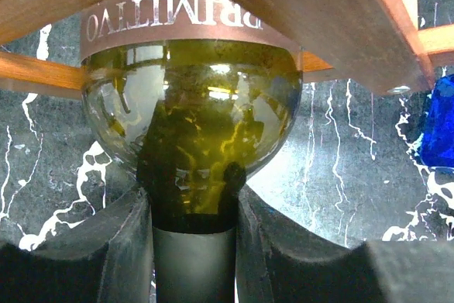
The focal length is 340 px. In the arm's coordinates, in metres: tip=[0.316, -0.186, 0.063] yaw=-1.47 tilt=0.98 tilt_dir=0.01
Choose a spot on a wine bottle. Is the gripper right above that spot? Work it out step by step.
Wine bottle: at (191, 89)
Spot straight below the gripper: (193, 183)
Offset right in the image ≈ -0.008 m
Offset up in the image ≈ 0.027 m
Image right, in the arm's axes = (cos(yaw), sin(yaw)) = (cos(-1.47), sin(-1.47)) = (0.101, -0.995)
Image up, in the arm's axes = (-sin(yaw), cos(yaw)) = (0.995, 0.101)
Move = offset right × image right + offset up × image up = -0.008 × (0.101, -0.995) + 0.027 × (0.995, 0.101) = (0.026, 0.011) m
Target = tip + move = (0.316, -0.186) + (0.026, 0.011) = (0.342, -0.175) m
Length of the move = √(0.026² + 0.011²) = 0.028 m
Lined up (within 0.02 m)? 0.028 ≥ 0.02, so no
